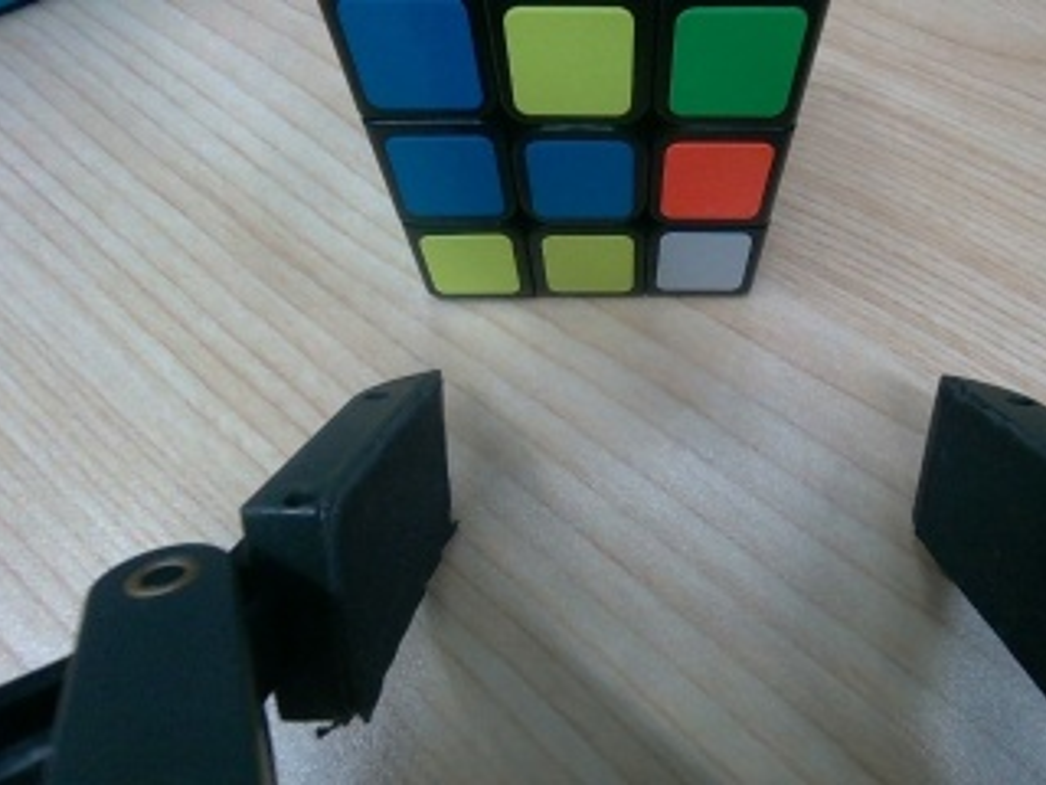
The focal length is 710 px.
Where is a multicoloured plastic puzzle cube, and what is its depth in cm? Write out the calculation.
Position in the image: (576, 122)
Edges: (374, 148), (786, 148)
Size in pixels = 786 - 374 = 412 px
Real size: about 5.3 cm
Distance from the camera = focal length * real size / size in pixels = 710 * 5.3 / 412 = 9.1 cm
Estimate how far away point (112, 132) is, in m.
0.144
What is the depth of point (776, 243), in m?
0.129
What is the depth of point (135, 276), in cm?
12.6
